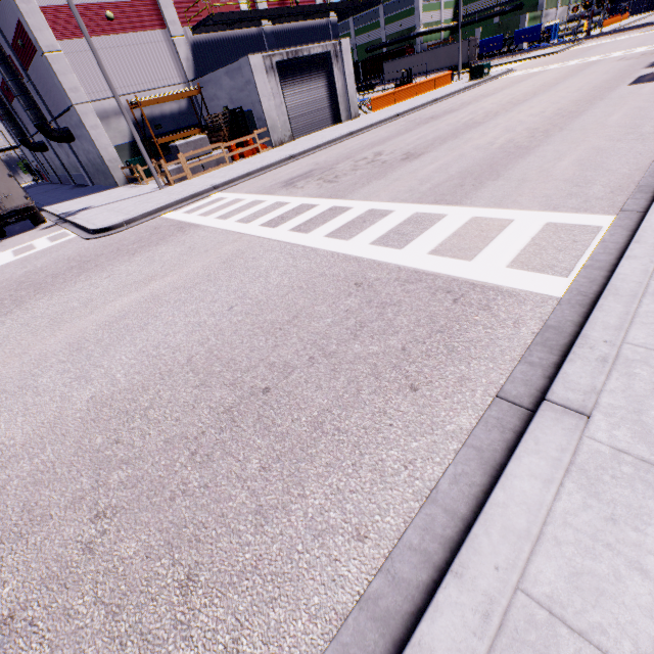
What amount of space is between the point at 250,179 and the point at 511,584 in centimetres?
1736

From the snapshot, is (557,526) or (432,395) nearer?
(557,526)

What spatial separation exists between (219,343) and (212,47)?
97.2ft

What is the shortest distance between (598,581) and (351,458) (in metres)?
1.86

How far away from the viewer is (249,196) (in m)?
13.1

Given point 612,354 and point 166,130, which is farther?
point 166,130

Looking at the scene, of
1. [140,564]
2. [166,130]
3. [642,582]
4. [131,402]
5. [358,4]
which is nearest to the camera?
[642,582]

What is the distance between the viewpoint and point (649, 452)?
7.89 ft

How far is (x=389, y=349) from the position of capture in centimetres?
426

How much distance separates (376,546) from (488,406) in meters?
1.67

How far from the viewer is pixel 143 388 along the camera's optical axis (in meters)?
4.71

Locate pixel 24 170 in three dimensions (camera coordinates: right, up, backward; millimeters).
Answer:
(-52061, 26952, -56188)

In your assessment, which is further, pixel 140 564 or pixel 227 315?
pixel 227 315

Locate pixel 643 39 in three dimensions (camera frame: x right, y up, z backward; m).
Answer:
(29.06, 26.43, -30.05)

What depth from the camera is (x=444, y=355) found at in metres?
3.98

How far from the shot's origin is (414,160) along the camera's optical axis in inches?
473

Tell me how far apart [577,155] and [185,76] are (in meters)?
26.7

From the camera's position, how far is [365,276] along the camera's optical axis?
19.5ft

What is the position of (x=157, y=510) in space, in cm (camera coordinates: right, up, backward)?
(-163, -177, -316)

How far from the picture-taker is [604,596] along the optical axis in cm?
186

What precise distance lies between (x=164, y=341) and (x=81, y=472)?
2.36m

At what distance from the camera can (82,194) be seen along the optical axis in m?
24.4

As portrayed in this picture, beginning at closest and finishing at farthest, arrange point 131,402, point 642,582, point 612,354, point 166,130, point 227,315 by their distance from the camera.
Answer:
point 642,582
point 612,354
point 131,402
point 227,315
point 166,130
